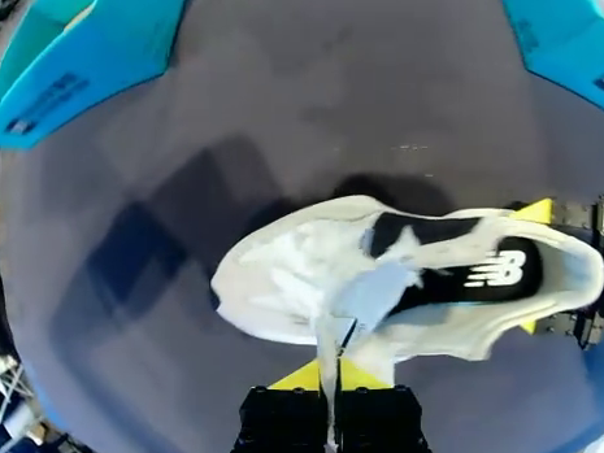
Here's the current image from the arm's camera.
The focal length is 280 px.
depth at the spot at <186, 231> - 251mm
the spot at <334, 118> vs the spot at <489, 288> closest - the spot at <489, 288>
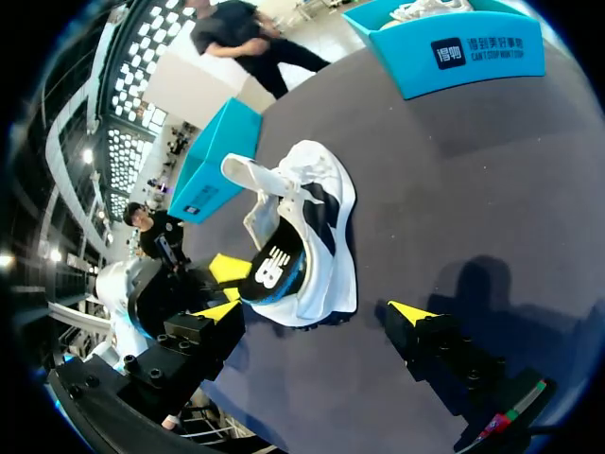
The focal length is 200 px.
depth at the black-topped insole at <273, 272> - 180mm
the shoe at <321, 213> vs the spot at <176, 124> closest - the shoe at <321, 213>
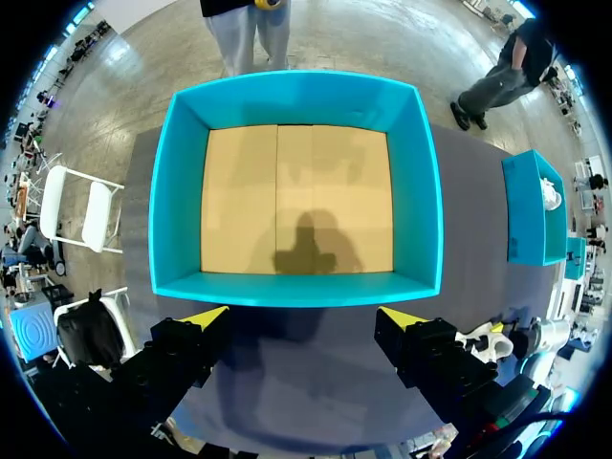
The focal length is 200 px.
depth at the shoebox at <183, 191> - 278mm
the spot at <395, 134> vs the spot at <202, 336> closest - the spot at <202, 336>
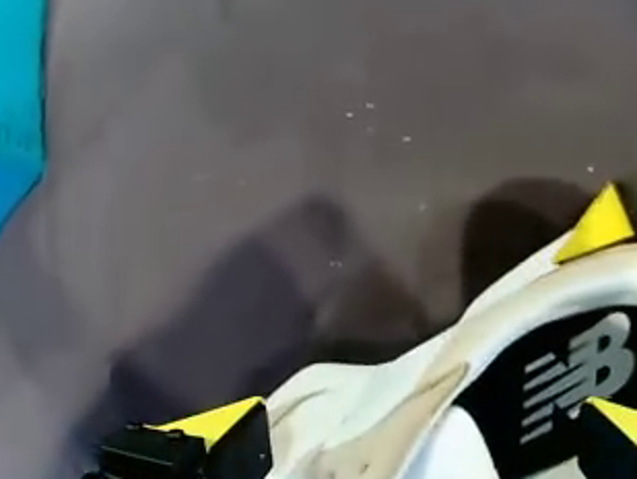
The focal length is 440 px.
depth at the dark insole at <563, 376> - 138mm
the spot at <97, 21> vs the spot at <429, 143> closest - the spot at <429, 143>
